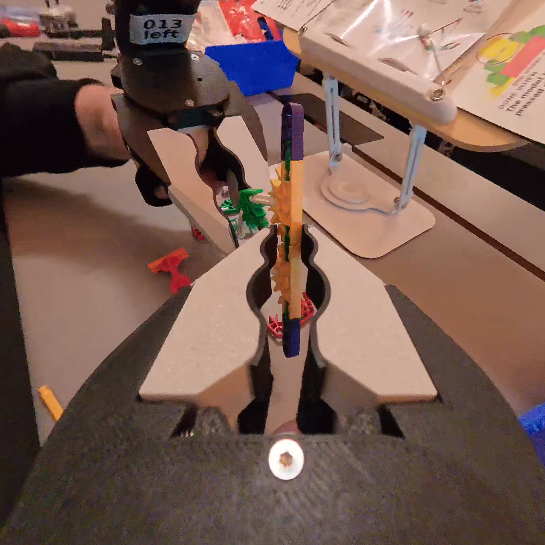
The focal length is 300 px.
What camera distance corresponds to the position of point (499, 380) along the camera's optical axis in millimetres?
261

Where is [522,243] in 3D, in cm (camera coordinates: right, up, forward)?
(35.2, 4.3, 39.4)

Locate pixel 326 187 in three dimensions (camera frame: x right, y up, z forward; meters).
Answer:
(0.079, 0.127, 0.423)

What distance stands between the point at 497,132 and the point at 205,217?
0.230 meters

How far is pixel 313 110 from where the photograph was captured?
0.626 metres

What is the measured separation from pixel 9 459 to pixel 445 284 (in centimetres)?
39.1

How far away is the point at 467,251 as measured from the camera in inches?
14.69

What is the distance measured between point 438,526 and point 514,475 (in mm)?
20

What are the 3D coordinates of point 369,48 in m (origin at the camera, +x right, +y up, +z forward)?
(0.098, 0.227, 0.279)

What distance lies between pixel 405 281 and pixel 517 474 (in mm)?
299

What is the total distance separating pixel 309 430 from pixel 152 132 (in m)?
0.235

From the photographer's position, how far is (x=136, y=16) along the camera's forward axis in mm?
168

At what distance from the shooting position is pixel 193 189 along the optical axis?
0.619 feet

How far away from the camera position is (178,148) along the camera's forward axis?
193 millimetres

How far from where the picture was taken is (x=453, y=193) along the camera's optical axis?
46.1cm

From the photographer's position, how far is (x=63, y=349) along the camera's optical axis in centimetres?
24.9

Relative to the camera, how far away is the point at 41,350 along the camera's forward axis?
0.814 feet

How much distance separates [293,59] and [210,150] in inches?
23.42
